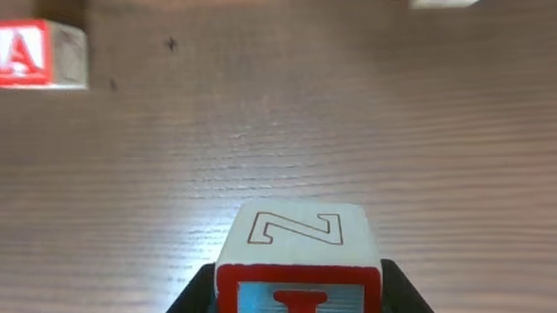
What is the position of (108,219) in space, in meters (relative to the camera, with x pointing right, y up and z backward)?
(-0.091, -0.034, -0.235)

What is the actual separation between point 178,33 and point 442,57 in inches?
5.20

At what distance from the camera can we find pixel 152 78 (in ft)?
0.730

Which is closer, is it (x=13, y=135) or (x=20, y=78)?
(x=20, y=78)

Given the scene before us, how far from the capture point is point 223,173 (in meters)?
0.224

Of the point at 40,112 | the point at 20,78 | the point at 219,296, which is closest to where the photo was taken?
the point at 219,296

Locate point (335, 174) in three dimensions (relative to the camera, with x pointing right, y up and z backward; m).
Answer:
(0.029, -0.009, -0.217)

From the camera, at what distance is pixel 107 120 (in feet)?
0.749

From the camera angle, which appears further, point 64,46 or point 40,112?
point 40,112

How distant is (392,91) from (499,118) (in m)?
0.053

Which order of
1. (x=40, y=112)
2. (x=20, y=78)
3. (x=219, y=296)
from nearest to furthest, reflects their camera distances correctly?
(x=219, y=296), (x=20, y=78), (x=40, y=112)

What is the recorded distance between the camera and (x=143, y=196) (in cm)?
23.1

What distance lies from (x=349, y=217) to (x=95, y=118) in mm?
176

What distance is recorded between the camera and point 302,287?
0.077 meters

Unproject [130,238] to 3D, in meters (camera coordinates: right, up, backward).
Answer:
(-0.080, -0.044, -0.235)

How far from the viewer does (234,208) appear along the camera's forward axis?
0.226 metres

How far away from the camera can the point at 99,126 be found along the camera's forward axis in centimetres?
22.9

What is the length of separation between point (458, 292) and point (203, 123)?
15.6 cm

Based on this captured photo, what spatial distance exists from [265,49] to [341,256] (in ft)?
0.502

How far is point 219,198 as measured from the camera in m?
0.226

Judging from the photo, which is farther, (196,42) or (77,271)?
(77,271)

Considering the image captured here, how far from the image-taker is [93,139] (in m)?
0.231

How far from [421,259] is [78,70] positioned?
19.9 centimetres
